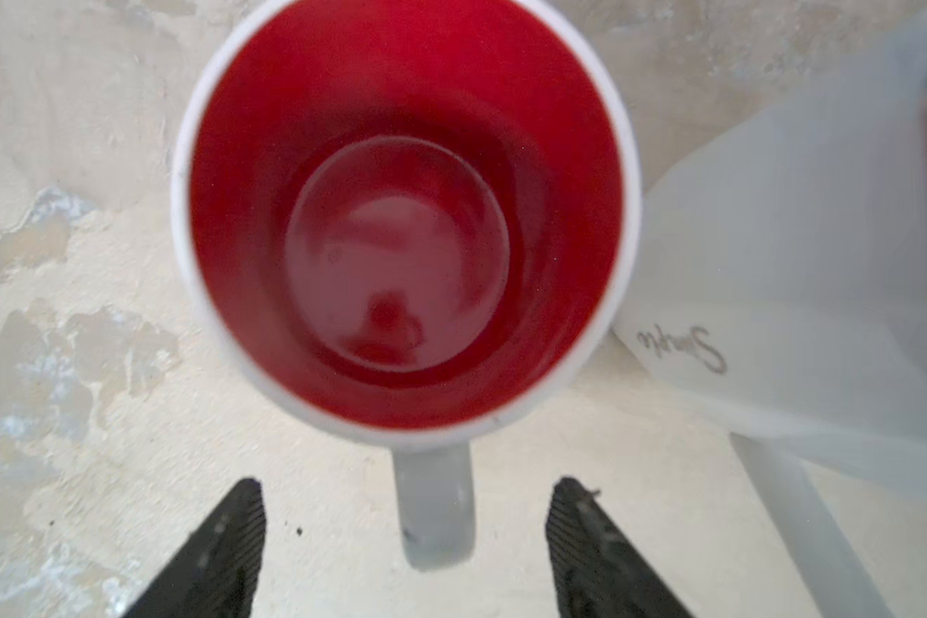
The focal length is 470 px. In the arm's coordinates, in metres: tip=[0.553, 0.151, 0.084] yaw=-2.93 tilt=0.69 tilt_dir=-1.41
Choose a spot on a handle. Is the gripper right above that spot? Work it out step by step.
Handle: at (434, 513)
Going straight down, the gripper lands at: (402, 513)
Offset right in the picture ≈ 0.005 m
Offset up in the picture ≈ 0.001 m
Picture right, in the arm's axes = (cos(yaw), sin(yaw)) = (cos(-2.93), sin(-2.93)) = (-0.978, -0.210)
Picture up, in the arm's axes = (-sin(yaw), cos(yaw)) = (0.210, -0.978)
Move = offset right * picture right + offset up * picture up = 0.005 * (-0.978, -0.210) + 0.001 * (0.210, -0.978) = (-0.005, -0.002) m
Target = tip + move = (0.553, 0.151) + (-0.005, -0.002) = (0.548, 0.149) m
Distance to move = sqrt((-0.005)^2 + (-0.002)^2) = 0.005 m
Lined up (within 0.02 m)? 0.005 < 0.02, so yes
